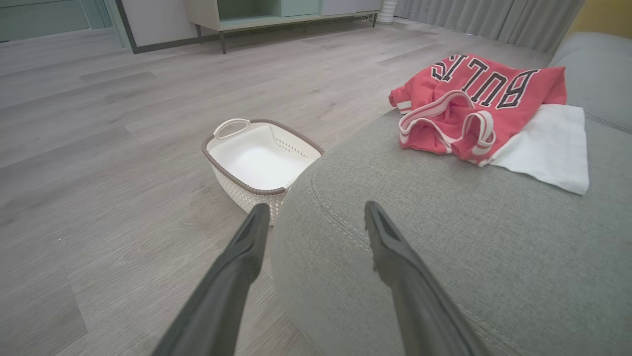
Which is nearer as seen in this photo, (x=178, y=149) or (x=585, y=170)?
(x=585, y=170)

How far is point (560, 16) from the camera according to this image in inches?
94.41

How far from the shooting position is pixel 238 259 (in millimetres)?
75

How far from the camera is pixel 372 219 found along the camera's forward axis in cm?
9.3

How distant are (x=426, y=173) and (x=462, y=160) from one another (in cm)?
4.7

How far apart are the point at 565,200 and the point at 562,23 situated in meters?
3.74

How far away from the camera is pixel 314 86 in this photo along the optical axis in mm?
1339

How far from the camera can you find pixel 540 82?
11.20 inches

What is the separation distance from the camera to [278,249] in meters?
0.28

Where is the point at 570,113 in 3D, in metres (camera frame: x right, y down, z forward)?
(0.292, -0.086, 0.262)

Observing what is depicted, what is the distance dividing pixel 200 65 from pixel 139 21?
1.707ft

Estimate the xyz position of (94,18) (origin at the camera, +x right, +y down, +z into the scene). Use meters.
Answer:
(-1.958, -1.502, 1.991)

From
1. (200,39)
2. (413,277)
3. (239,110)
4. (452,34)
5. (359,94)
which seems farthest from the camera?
(452,34)

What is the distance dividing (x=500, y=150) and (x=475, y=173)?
0.136 feet

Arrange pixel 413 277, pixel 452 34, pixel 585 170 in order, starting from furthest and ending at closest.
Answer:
pixel 452 34 > pixel 585 170 > pixel 413 277

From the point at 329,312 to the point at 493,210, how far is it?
0.18 m

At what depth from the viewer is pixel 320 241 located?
0.23 m

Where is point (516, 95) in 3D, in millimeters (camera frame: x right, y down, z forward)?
(256, -119, 299)

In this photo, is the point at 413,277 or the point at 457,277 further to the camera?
the point at 457,277

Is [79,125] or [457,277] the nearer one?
[457,277]

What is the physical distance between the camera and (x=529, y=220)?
0.661 ft

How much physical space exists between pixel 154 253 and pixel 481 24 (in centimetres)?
401.0

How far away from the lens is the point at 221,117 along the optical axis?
1018mm
